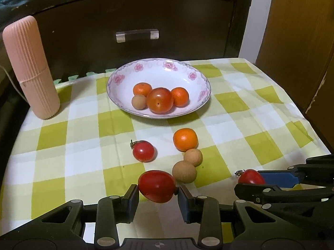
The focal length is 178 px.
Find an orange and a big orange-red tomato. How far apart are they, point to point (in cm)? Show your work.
Orange: pixel (185, 139), depth: about 23.5 cm
Big orange-red tomato: pixel (160, 100), depth: about 25.8 cm
Difference in the image plane: about 6.9 cm
Depth difference = 25.8 - 23.5 = 2.3 cm
Straight-line distance = sqrt(difference in the image plane^2 + depth difference^2) = sqrt(6.9^2 + 2.3^2) = 7.3 cm
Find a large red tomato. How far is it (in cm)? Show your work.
Pixel: (157, 186)
Opposite edges: (141, 174), (172, 196)
Apparent size = sqrt((172 - 141)^2 + (196 - 174)^2) = 38 px
Actual size: about 3.3 cm
Depth = focal length * actual size / apparent size = 178 * 3.3 / 38 = 15.5 cm
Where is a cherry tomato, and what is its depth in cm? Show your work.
Pixel: (143, 151)
Opposite edges: (132, 151), (157, 151)
Apparent size = 157 - 132 = 25 px
Actual size: about 3.3 cm
Depth = focal length * actual size / apparent size = 178 * 3.3 / 25 = 23.5 cm
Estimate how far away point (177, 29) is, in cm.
33.4
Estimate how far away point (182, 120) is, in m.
0.290
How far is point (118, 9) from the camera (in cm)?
27.1
